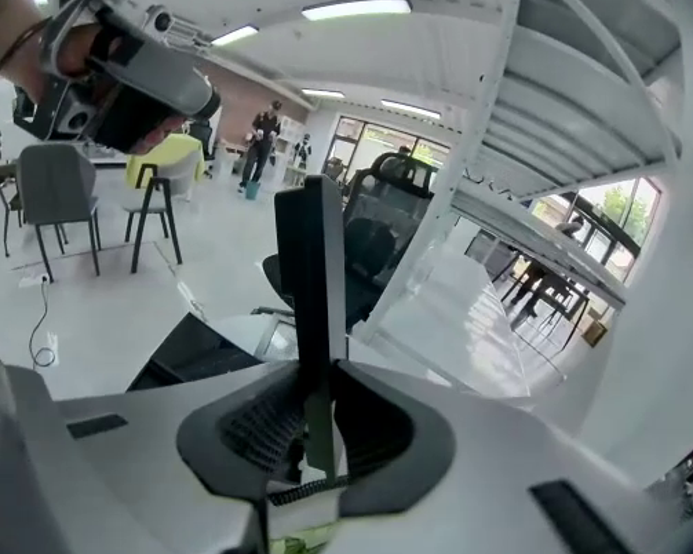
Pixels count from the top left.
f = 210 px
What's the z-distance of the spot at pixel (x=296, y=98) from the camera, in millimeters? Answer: Around 3896 mm.
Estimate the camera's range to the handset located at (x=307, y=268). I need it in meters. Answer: Around 0.091 m.
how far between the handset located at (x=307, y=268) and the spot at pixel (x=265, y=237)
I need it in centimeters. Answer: Around 238.4 cm.
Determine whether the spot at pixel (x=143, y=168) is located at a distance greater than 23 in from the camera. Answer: Yep.
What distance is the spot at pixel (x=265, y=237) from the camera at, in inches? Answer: Around 88.5 in.
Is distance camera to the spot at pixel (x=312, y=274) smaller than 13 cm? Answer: Yep.
